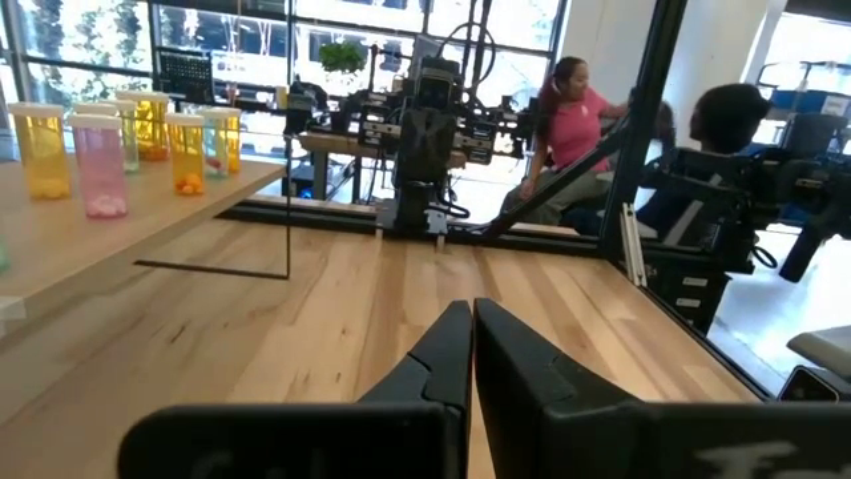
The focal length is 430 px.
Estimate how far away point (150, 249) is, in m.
0.260
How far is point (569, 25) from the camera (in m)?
4.180
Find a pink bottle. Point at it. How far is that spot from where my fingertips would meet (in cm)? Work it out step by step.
Where the fingertips would meet: pixel (469, 319), depth ≈ 11.0 cm
Pink bottle: pixel (99, 151), depth ≈ 25.8 cm
Ahead = object depth - fingertip depth = 25.8 - 11.0 = 14.8 cm
Right of the fingertips ≈ -21.1 cm
Down from the fingertips ≈ -7.5 cm
Distance = sqrt(ahead^2 + right^2 + down^2) = sqrt(14.8^2 + (-21.1)^2 + (-7.5)^2) = 26.8 cm
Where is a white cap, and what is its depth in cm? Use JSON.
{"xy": [36, 111], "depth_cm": 27.4}
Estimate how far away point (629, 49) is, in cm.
418.0
